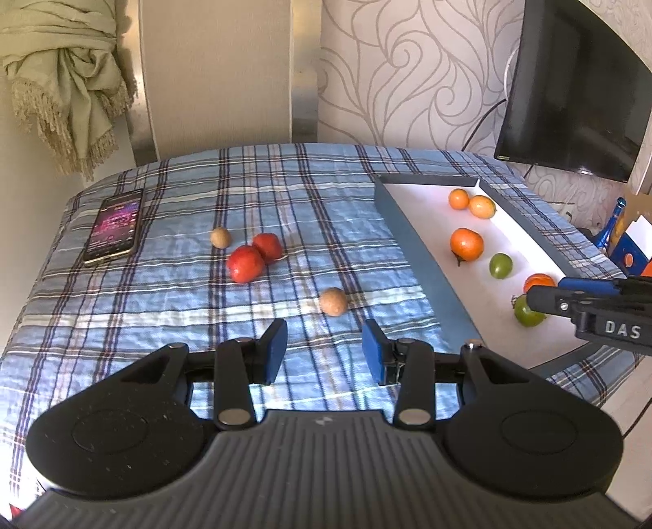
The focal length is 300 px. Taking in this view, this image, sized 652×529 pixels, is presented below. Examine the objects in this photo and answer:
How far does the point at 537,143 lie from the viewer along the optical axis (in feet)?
2.088

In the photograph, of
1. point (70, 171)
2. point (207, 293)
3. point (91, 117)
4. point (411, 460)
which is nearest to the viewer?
point (411, 460)

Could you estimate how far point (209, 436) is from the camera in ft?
0.175

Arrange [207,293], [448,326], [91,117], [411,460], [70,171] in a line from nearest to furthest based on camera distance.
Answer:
1. [411,460]
2. [448,326]
3. [207,293]
4. [91,117]
5. [70,171]

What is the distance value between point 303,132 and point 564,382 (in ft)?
1.911

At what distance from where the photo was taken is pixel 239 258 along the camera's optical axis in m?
0.272

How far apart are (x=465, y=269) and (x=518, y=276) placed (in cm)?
7.2

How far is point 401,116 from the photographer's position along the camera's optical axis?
0.642 m

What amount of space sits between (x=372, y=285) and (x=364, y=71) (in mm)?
501

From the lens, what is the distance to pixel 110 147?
0.433 meters

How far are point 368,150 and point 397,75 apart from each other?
0.234m

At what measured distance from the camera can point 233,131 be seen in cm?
55.0

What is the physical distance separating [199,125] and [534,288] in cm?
59.7

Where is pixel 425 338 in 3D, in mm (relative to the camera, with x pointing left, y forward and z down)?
(-82, 237, 68)

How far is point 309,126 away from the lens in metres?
0.565

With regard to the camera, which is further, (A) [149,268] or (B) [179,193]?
(B) [179,193]

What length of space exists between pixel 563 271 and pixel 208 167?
51.3 centimetres

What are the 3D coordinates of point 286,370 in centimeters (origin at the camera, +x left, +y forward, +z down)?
(2.9, 21.2, 8.5)

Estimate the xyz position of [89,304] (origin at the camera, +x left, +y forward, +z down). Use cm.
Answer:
(24.5, 24.4, 5.0)

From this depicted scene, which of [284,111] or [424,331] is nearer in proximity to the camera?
[424,331]

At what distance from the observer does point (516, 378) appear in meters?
0.070

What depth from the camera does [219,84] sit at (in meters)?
0.484

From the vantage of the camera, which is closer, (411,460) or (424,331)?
(411,460)
